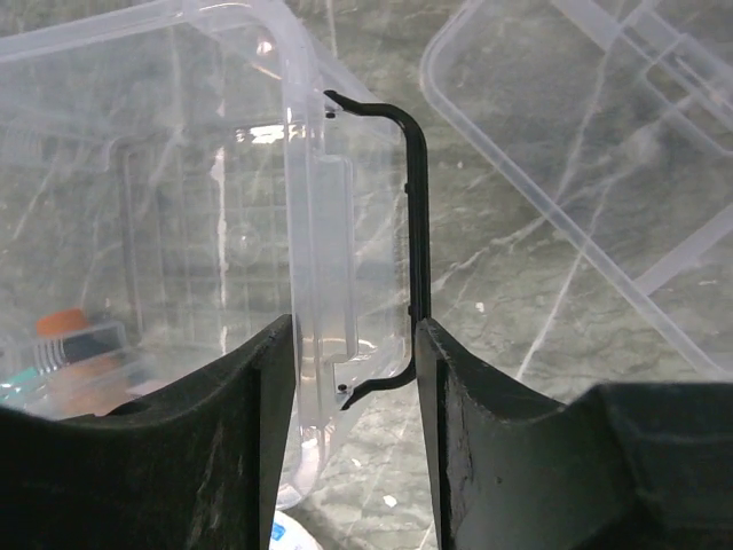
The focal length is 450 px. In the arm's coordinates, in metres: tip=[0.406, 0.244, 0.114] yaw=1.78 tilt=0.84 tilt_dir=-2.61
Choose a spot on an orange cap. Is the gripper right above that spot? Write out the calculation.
Orange cap: pixel (64, 321)
Going straight down, the gripper lands at: (433, 284)
Error right in the image: about -0.253 m
Error up in the image: about -0.034 m
Image right, in the arm's axes = (cos(yaw), sin(yaw)) = (cos(1.78), sin(1.78)) = (-0.208, 0.978)
Image up, in the arm's axes = (-sin(yaw), cos(yaw)) = (-0.978, -0.208)
Move = error right * image right + error up * image up = -0.253 * (-0.208, 0.978) + (-0.034) * (-0.978, -0.208) = (0.086, -0.240) m
New position = tip + move = (0.406, 0.244) + (0.086, -0.240) = (0.492, 0.004) m
Distance to move = sqrt(0.086^2 + (-0.240)^2) = 0.255 m
Lined up (within 0.02 m)? 0.255 >= 0.02, so no
